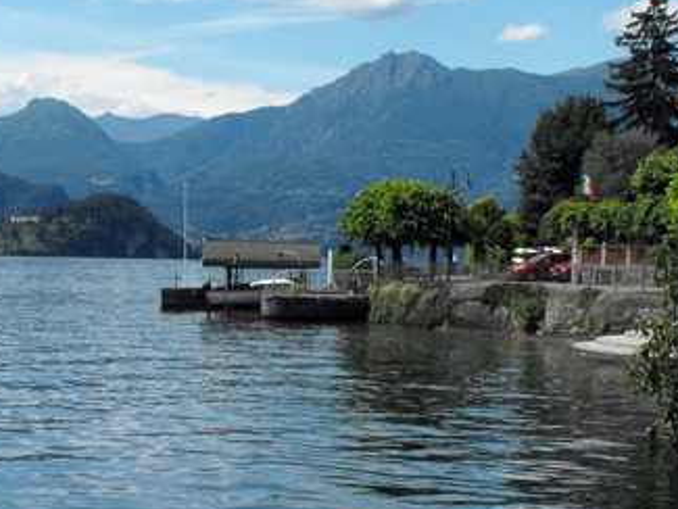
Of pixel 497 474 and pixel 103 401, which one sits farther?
pixel 103 401

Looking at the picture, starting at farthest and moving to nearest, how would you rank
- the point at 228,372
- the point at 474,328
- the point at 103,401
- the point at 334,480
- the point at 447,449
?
the point at 474,328, the point at 228,372, the point at 103,401, the point at 447,449, the point at 334,480

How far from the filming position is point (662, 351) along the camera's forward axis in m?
23.1

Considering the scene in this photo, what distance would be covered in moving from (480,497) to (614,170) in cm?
6526

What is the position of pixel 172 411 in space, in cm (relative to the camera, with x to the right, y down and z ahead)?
(-401, 378, 2858)

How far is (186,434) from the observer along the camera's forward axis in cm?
2469

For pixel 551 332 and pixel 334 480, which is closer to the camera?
pixel 334 480

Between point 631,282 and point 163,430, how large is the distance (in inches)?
1266

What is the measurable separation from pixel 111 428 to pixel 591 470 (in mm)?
9976

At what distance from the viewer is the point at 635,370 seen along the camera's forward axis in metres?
23.6

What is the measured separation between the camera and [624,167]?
81.2 meters

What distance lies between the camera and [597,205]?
68.6 metres

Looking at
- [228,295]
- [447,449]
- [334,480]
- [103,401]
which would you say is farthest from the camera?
[228,295]

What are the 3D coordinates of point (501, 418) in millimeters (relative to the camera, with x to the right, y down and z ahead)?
(3726, 3780, 28202)

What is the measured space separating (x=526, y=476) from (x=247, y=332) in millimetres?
39436

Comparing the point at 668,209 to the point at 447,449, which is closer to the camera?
the point at 447,449

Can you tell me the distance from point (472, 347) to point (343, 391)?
1718cm

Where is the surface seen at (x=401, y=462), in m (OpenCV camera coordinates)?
(1.11, 3.76, 21.97)

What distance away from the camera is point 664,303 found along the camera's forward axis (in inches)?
927

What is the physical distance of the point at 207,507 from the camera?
1742 cm

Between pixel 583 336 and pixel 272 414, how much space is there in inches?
1051

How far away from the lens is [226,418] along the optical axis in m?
27.5

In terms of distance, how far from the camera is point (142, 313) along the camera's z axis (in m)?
78.2
